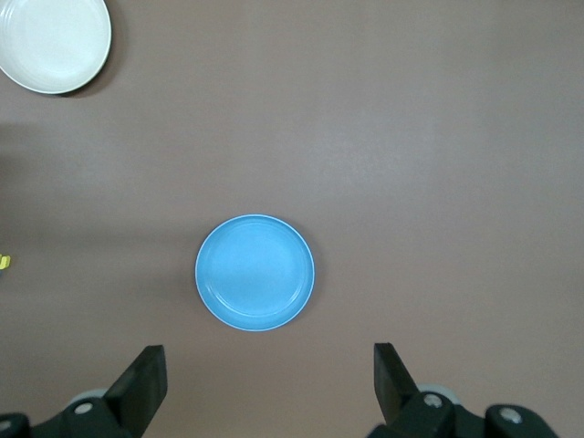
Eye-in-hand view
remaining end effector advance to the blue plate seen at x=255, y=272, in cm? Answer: Roughly 43.3 centimetres.
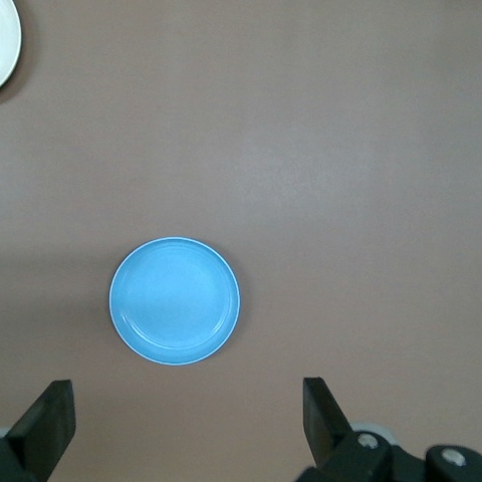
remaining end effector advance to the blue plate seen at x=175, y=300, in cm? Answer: Roughly 43.7 centimetres.
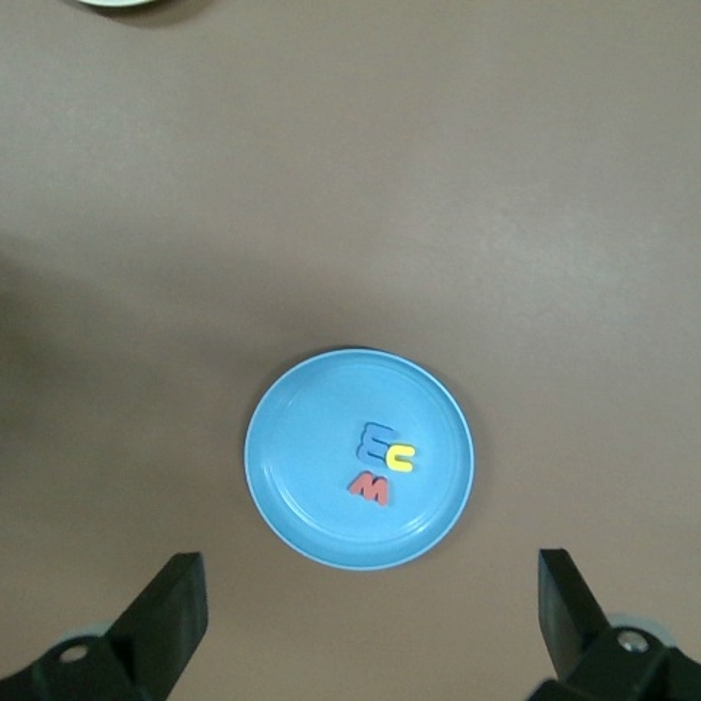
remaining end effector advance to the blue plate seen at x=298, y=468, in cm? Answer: Roughly 33.4 centimetres.
